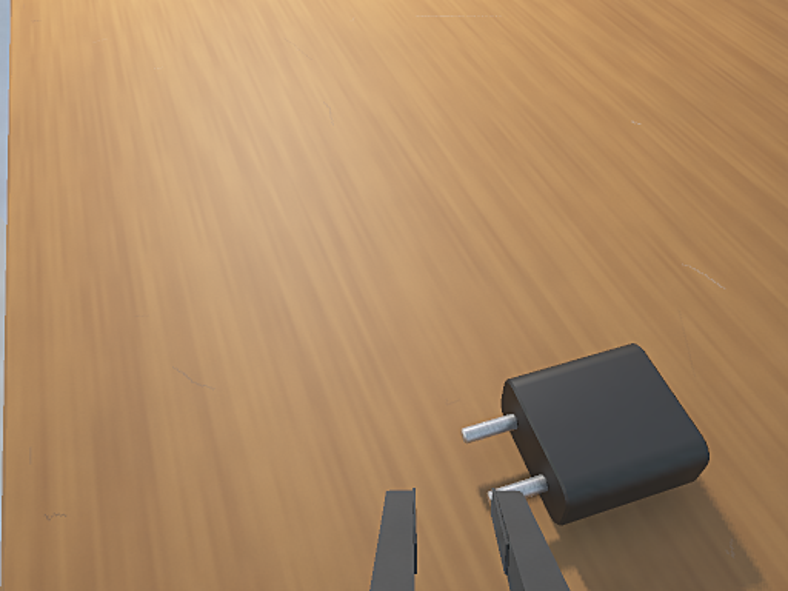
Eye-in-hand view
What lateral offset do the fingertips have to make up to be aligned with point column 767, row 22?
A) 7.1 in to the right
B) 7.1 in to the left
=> A
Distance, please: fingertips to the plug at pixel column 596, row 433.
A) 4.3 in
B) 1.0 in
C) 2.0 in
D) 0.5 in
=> C
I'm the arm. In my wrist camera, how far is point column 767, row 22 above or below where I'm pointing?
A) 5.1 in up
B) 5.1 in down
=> A
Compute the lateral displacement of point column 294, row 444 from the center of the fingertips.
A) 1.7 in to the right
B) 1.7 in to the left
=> B
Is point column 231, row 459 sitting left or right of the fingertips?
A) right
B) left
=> B
